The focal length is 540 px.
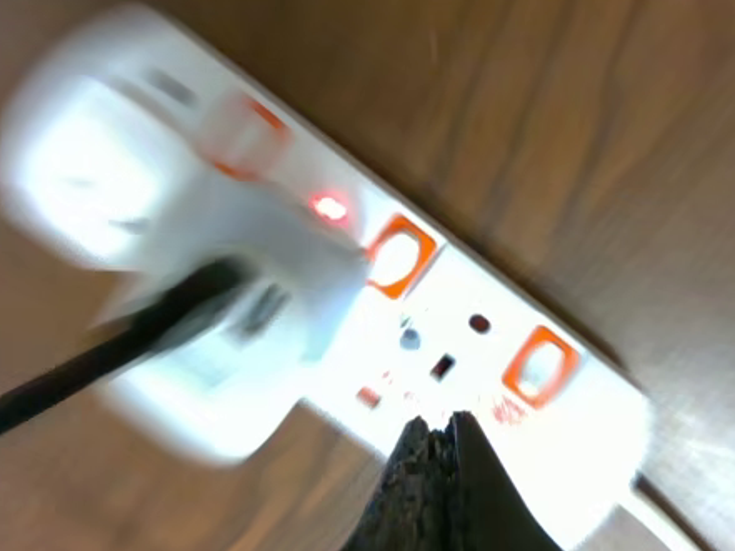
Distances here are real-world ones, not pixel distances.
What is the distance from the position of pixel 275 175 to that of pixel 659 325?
5.39 inches

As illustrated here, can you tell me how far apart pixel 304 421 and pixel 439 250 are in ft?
0.301

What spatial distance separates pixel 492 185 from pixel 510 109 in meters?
0.026

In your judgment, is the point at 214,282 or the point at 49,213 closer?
the point at 214,282

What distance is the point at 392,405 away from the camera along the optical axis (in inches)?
6.98

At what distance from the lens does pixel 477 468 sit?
0.073 m

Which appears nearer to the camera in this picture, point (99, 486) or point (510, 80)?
point (510, 80)

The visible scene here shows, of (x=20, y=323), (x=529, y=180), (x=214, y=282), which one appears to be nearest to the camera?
(x=214, y=282)

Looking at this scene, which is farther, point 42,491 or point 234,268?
point 42,491

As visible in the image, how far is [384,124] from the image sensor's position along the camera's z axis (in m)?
0.179

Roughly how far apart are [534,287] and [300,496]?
4.93 inches

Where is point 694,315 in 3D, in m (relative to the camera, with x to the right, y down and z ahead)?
(0.112, 0.014, 0.174)

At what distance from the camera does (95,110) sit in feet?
0.524

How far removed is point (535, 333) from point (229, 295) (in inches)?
3.67

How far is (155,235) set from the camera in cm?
15.2

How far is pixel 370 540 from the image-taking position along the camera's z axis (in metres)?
0.062

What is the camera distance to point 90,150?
161 mm

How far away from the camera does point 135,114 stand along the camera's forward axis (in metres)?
0.158

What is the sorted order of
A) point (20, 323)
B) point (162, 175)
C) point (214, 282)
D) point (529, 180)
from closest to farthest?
point (214, 282) < point (162, 175) < point (529, 180) < point (20, 323)

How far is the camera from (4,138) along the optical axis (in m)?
0.204

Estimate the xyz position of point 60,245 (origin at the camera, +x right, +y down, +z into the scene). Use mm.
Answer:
(-112, -11, 210)

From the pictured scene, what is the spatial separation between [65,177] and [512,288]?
13.8cm

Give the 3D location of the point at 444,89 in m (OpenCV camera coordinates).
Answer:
(0.025, -0.061, 0.174)
